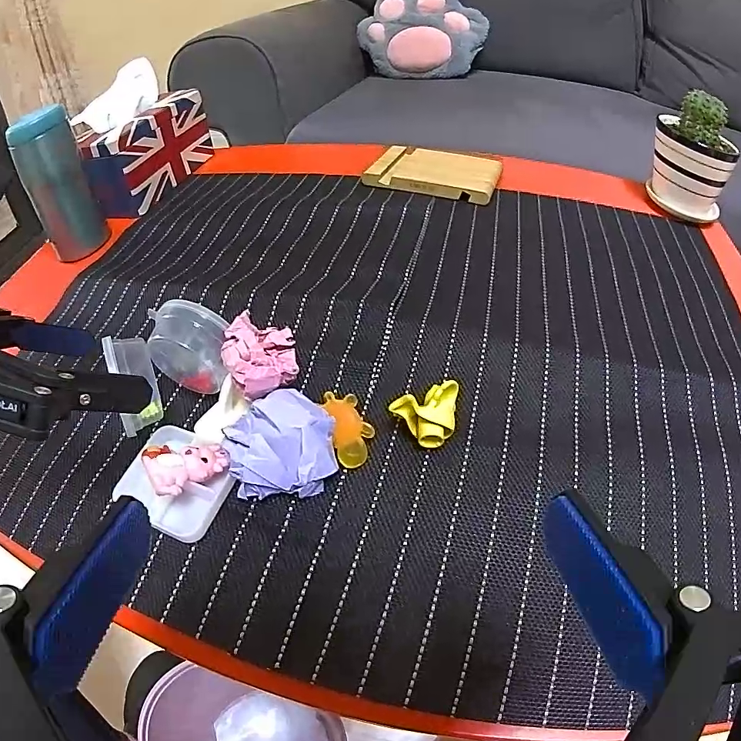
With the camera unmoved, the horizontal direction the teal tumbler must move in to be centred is right.
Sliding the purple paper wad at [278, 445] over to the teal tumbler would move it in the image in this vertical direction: up.
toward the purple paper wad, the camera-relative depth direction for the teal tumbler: closer
